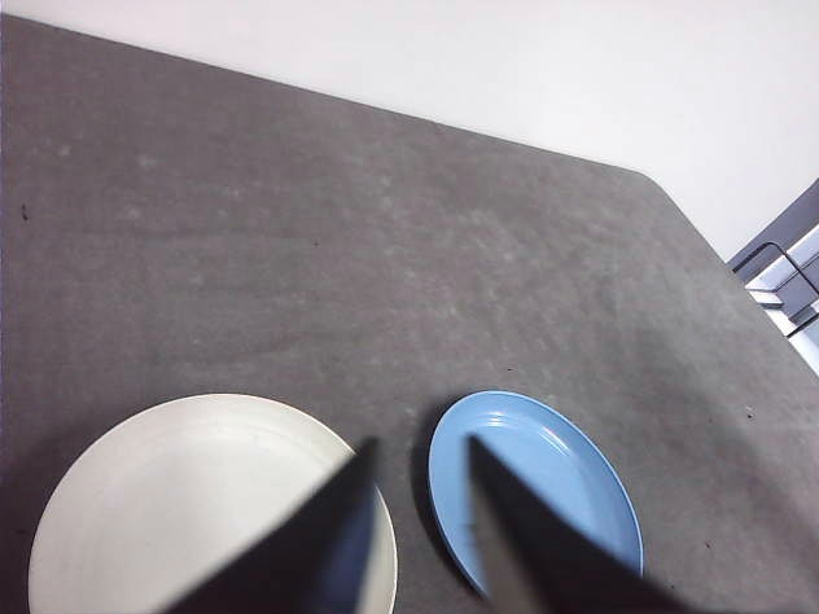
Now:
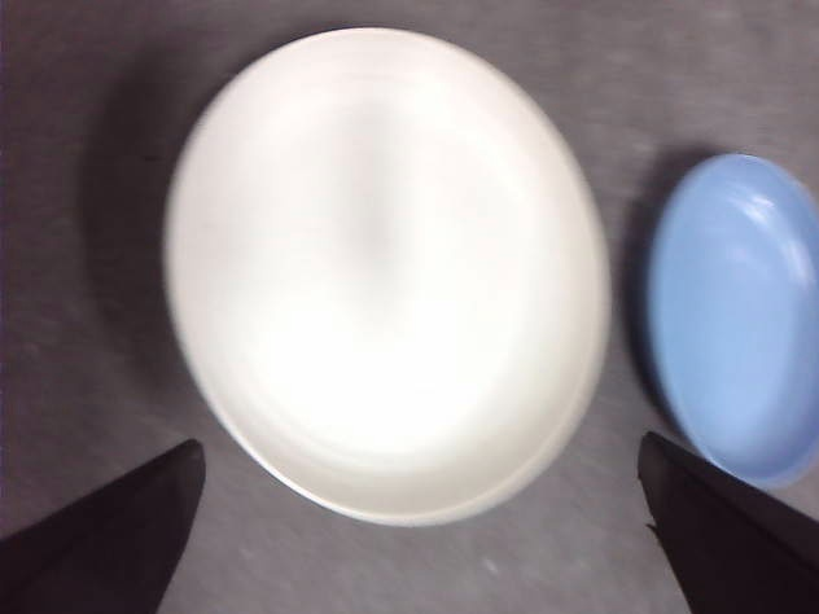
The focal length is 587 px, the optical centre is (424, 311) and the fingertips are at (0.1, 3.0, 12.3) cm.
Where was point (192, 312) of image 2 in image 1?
out of view
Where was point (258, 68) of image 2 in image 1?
[88, 452]
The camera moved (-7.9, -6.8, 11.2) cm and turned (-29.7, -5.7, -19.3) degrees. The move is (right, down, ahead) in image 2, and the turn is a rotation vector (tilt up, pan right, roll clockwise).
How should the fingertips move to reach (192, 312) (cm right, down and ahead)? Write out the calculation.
Match in image 1: out of view, so can't triangulate
Depth ≈ 21.1 cm
Right of the camera = (x − centre x) × depth / focal length = (192 − 424) × 21.1 / 587 = -8.3 cm
Down from the camera = (y − centre y) × depth / focal length = (312 − 311) × 21.1 / 587 = 0.0 cm
Offset = (right, down, depth) − fingertips = (-8.3, 0.0, 21.1) − (0.1, 3.0, 12.3) = (-8.4, -3.0, 8.8) cm
Between the fingers? no
